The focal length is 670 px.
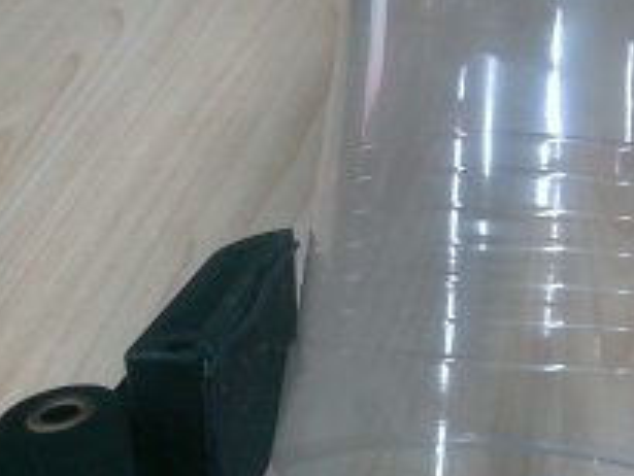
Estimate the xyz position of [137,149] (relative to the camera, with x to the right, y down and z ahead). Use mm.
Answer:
(-62, -31, 252)

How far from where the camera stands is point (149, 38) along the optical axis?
299 mm

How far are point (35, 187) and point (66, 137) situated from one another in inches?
0.99

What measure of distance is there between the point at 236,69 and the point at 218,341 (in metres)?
0.214

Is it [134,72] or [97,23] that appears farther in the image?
[97,23]

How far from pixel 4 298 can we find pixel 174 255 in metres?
0.050

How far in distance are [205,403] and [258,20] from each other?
249mm

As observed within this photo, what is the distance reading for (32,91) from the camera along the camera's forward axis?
28.7cm

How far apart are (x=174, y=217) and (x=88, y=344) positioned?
0.160ft

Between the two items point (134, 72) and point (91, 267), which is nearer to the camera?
point (91, 267)

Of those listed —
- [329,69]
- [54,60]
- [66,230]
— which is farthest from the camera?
[54,60]

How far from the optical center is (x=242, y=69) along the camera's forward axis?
0.274m

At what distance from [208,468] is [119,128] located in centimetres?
20.7

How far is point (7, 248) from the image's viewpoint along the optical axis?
0.756ft

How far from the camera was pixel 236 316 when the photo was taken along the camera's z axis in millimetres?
80

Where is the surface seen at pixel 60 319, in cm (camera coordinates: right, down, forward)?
(-7.2, 2.4, 20.7)

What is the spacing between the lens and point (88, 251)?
223 millimetres

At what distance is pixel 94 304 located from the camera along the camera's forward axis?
20.8cm

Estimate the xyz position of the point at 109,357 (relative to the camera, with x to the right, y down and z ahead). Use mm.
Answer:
(-55, 33, 194)

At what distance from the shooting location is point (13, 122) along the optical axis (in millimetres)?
275

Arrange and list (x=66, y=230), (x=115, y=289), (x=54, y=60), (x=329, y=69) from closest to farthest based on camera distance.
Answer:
(x=115, y=289), (x=66, y=230), (x=329, y=69), (x=54, y=60)

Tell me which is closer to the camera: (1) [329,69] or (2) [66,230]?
(2) [66,230]

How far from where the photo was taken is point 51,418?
0.248 ft
